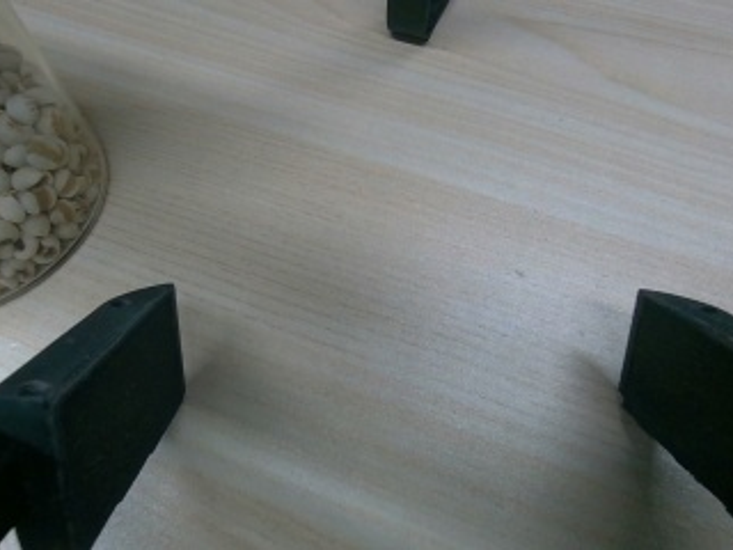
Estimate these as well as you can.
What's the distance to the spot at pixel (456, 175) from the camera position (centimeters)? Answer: The spot at pixel (456, 175) sits about 12.6 cm away.
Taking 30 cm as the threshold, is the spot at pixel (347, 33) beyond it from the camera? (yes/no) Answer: No
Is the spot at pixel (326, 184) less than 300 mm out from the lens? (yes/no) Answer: Yes
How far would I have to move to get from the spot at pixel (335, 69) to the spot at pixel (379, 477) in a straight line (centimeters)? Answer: Straight line: 11.0 cm.
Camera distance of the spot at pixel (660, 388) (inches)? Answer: About 3.2 in.
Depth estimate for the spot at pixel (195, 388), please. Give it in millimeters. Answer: The camera is 98 mm from the spot at pixel (195, 388).
